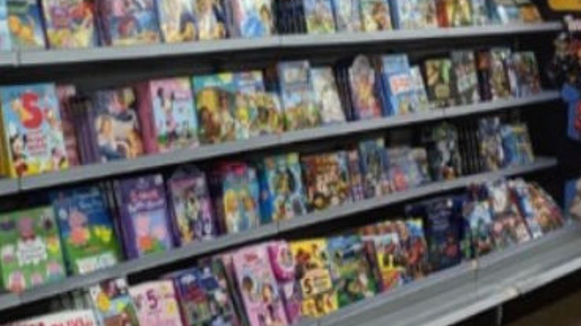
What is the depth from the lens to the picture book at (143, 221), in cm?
388.3
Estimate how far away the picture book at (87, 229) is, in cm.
371.7
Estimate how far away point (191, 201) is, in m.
4.08
